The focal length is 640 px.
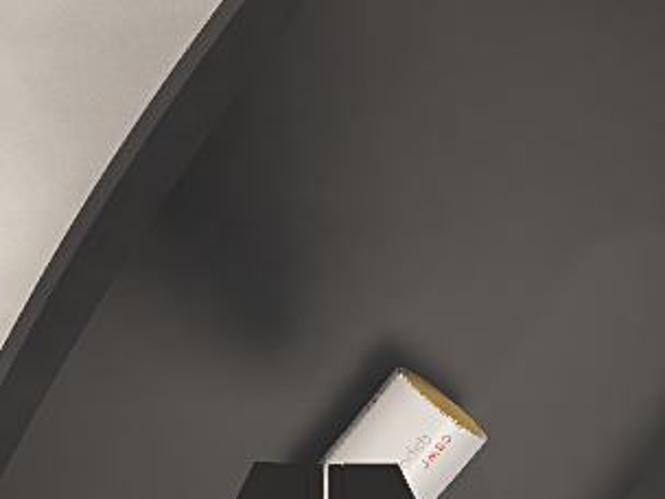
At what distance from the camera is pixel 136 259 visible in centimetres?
14.5

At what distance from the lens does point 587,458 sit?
15.8 cm

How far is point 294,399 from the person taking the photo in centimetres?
15.1

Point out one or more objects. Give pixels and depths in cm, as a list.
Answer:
- battery (407, 441): 12.7 cm
- bin (482, 209): 14.8 cm

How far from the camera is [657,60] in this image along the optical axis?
146mm

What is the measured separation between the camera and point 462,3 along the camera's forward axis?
14.2 cm
